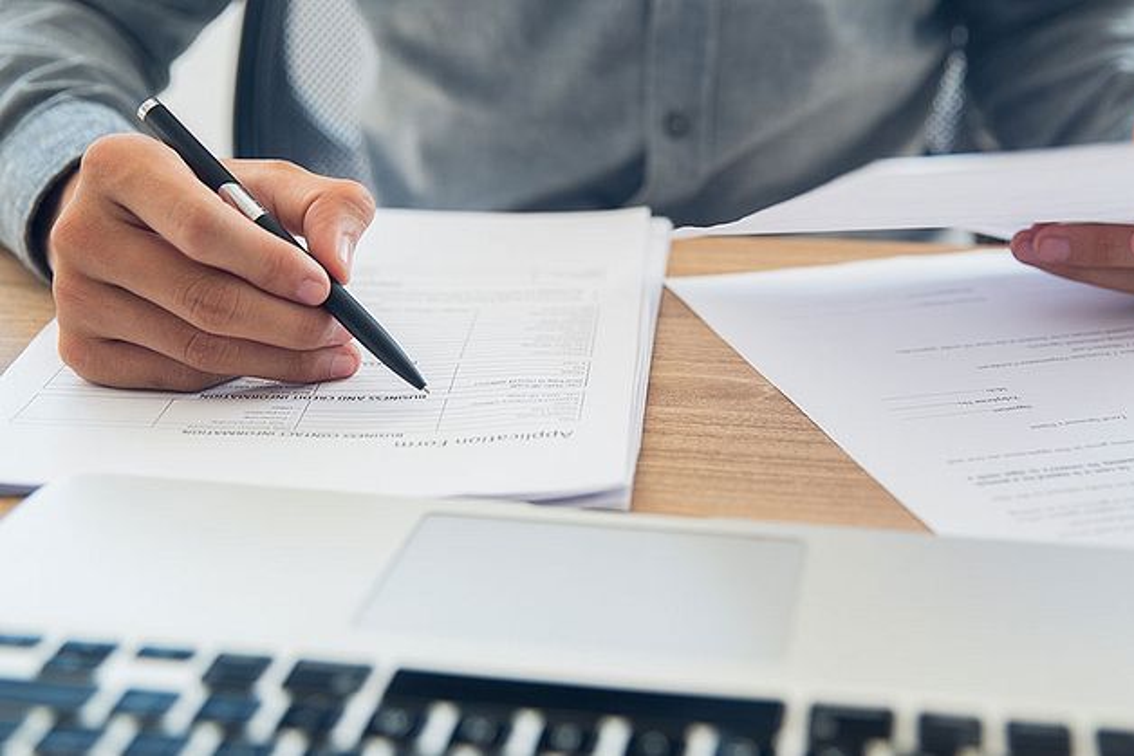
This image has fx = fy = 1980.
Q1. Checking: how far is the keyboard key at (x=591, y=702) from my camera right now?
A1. The camera is 45.4 centimeters from the keyboard key at (x=591, y=702).

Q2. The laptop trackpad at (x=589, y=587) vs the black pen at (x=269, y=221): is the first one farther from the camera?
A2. nope

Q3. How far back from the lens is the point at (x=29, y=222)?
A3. 71.8 centimeters, roughly.

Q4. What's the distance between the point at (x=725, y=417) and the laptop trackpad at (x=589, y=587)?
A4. About 13.0 centimeters apart.

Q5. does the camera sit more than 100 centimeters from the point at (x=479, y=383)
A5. nope

